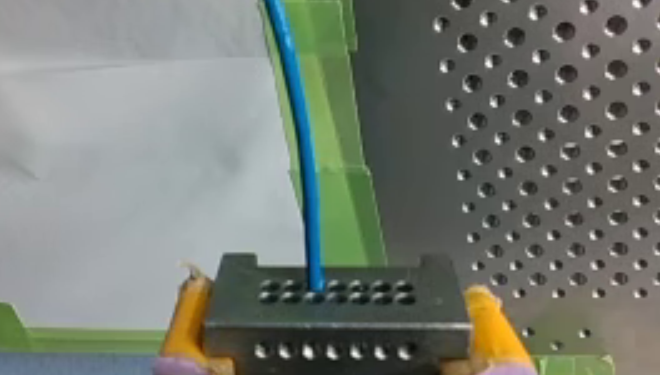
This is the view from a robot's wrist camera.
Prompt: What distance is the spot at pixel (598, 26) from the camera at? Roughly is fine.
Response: 31 centimetres

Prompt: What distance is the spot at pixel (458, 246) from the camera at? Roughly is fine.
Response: 40 centimetres

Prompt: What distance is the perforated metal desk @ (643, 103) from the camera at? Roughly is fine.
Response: 33 centimetres

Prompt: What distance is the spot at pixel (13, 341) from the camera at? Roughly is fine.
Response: 56 centimetres

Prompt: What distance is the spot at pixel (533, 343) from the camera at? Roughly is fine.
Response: 43 centimetres

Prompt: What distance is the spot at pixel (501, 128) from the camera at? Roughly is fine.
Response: 35 centimetres

